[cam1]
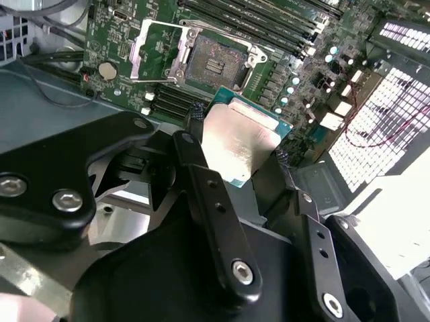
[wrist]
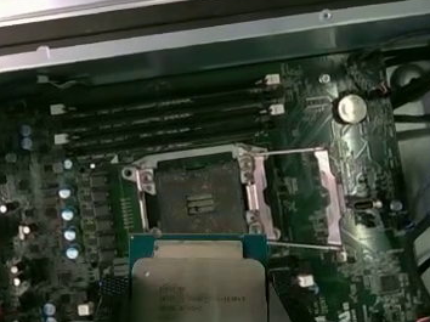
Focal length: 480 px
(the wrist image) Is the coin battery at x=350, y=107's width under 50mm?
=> yes
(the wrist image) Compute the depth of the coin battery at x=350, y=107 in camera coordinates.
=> 334mm
